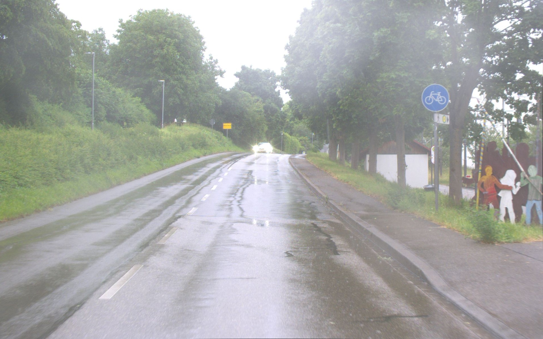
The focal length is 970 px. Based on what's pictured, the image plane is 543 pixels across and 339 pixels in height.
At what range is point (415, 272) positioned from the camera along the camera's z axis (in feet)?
40.6

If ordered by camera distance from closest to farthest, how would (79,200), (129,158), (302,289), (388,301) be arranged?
(388,301) → (302,289) → (79,200) → (129,158)

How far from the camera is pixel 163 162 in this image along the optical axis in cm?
5021

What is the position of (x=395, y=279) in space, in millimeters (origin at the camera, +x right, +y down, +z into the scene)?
(1573, 1407, 12120)

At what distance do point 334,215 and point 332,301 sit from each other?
13233 millimetres

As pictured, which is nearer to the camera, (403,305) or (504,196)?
(403,305)

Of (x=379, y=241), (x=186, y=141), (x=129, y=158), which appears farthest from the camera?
(x=186, y=141)

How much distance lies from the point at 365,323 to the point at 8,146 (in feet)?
72.3

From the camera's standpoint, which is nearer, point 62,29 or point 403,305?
point 403,305

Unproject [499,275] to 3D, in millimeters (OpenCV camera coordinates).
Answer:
(2725, 1283, 11474)

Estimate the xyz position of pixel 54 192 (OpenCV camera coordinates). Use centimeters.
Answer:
(-562, 68, 2534)

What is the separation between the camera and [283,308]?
380 inches

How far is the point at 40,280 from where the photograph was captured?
36.5ft

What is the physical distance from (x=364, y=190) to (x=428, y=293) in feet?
74.0

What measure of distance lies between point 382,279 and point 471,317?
2585 mm

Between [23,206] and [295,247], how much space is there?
26.0ft

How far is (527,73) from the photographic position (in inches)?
1028

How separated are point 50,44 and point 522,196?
34.6 m

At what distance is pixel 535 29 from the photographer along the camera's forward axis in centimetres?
2504

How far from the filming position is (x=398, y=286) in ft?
37.0

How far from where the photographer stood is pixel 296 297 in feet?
34.1

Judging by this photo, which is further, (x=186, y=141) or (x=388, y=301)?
(x=186, y=141)

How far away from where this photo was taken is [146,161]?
4680 centimetres
